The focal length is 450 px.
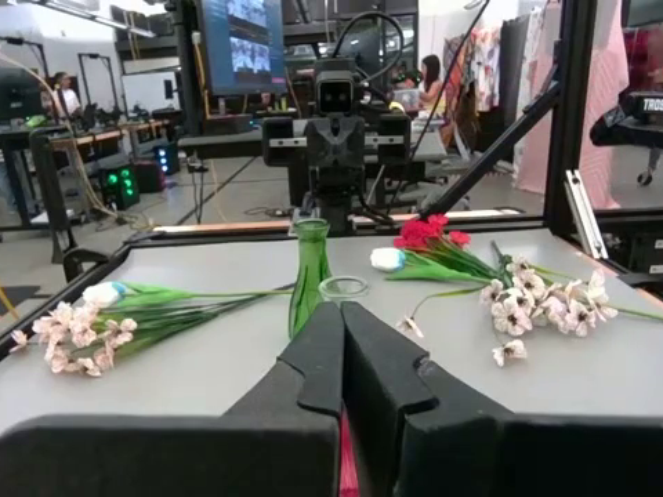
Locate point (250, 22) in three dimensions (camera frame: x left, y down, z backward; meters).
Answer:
(0.279, -0.772, -1.515)

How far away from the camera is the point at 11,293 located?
2.932m

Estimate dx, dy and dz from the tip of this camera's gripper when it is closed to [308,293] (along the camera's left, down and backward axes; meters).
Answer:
(0.026, 0.025, -0.341)

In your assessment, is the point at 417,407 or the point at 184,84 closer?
the point at 417,407

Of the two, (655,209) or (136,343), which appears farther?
(655,209)

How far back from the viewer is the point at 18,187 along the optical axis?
4.014 m

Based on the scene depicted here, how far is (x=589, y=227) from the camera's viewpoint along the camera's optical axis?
70.2 centimetres

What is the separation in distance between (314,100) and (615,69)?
4337mm

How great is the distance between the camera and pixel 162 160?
5.710m

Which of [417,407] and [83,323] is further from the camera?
[83,323]

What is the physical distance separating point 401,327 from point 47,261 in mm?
3863

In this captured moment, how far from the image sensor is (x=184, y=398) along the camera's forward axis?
15.36 inches

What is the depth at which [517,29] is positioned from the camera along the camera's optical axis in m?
5.402

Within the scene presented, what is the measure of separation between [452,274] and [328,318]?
532 mm

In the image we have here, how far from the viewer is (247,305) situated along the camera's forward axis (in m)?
0.562

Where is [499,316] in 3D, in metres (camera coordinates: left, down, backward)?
(-0.174, 0.071, -0.479)

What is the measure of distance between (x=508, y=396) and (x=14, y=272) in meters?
3.926

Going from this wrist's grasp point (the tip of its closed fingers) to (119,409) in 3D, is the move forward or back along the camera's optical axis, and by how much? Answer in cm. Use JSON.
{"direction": "forward", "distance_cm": 26.8}

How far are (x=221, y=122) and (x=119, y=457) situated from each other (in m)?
1.485

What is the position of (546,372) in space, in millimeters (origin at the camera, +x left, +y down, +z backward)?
(-191, 111, -412)

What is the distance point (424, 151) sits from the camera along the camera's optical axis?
133.8cm

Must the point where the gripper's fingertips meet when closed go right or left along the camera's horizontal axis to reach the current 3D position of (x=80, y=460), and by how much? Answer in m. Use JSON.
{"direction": "left", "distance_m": 0.022}

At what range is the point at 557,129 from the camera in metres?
0.737

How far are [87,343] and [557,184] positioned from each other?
0.723m

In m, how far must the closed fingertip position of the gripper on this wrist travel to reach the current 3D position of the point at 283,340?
0.380

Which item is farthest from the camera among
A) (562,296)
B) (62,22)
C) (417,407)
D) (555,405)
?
(62,22)

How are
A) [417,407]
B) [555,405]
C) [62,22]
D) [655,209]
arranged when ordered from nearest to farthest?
[417,407], [555,405], [655,209], [62,22]
